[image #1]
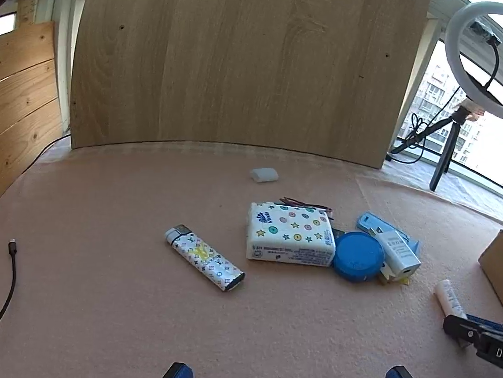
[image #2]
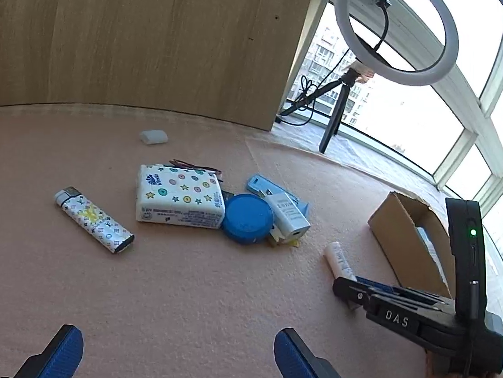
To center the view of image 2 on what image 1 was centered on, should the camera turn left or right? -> Left
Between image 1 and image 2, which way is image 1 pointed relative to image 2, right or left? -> Left
